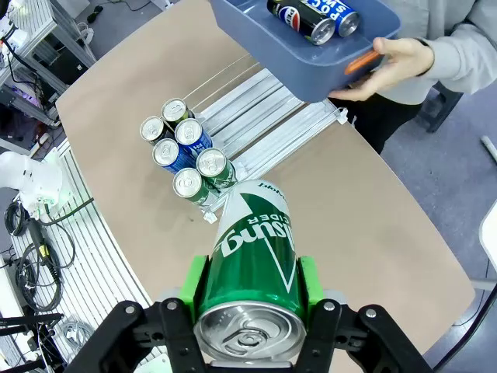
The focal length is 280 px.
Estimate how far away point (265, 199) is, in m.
0.165
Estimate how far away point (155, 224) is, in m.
0.609
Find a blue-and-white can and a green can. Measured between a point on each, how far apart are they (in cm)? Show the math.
Blue-and-white can: pixel (190, 135), depth: about 48.1 cm
Green can: pixel (214, 166), depth: about 46.5 cm
Difference across the image: about 7.4 cm
Depth difference = 48.1 - 46.5 = 1.6 cm
Distance = sqrt(difference across the image^2 + depth difference^2) = sqrt(7.4^2 + 1.6^2) = 7.6 cm
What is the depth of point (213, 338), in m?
0.102
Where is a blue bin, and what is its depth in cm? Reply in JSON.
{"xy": [313, 70], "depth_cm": 31.7}
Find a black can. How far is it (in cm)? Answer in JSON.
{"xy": [304, 19], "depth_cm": 36.1}
